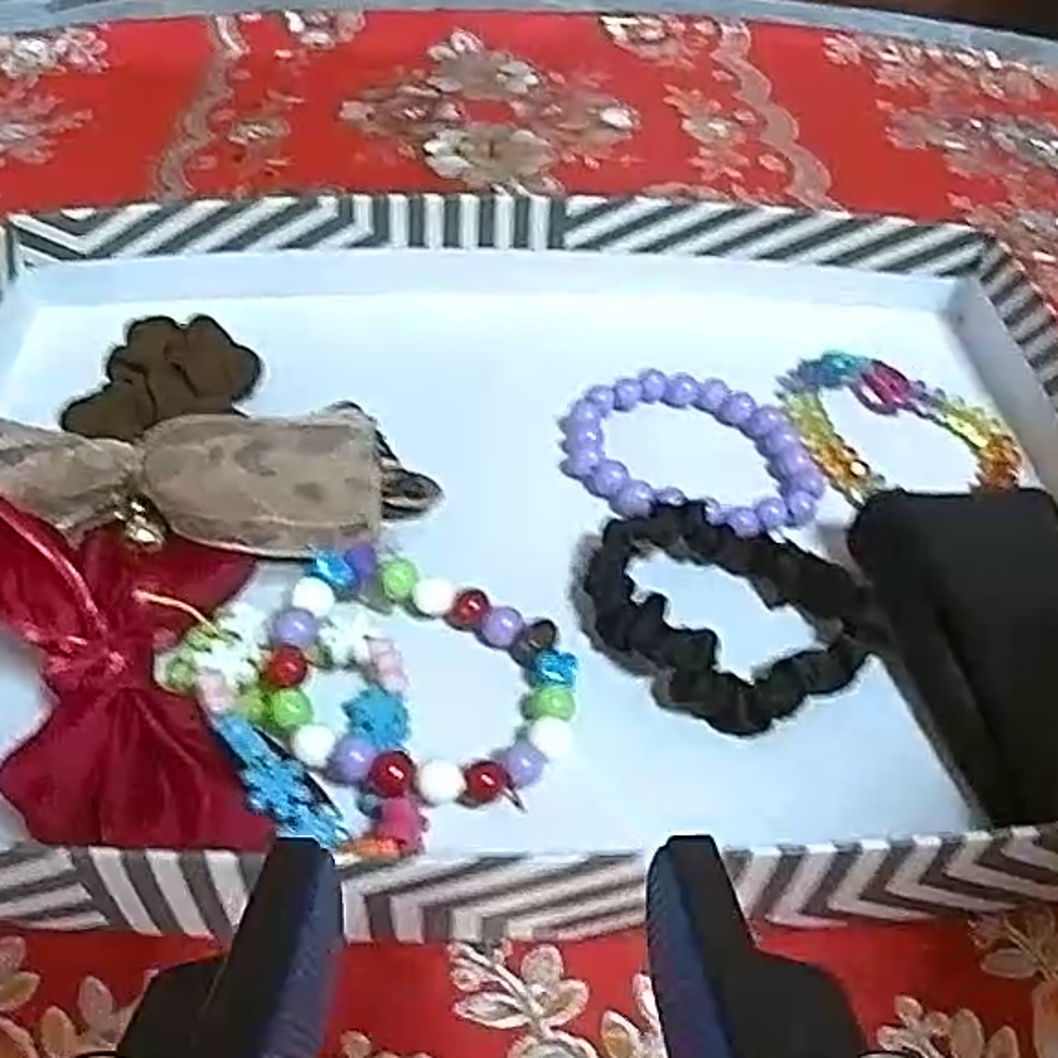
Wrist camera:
which direction in depth does the striped box at x=21, y=884 travel to get to the tray at x=460, y=319: farther from the camera or closer to it? farther
Pick the black pouch as your reference: is the striped box at x=21, y=884 to the left or to the right in the frame? left
In terms of the image's left and right, which way does the tray at x=460, y=319 go to reach the black scrunchie? right
When the tray at x=460, y=319 is moved to the striped box at x=21, y=884, is the motion up or down in the image? down
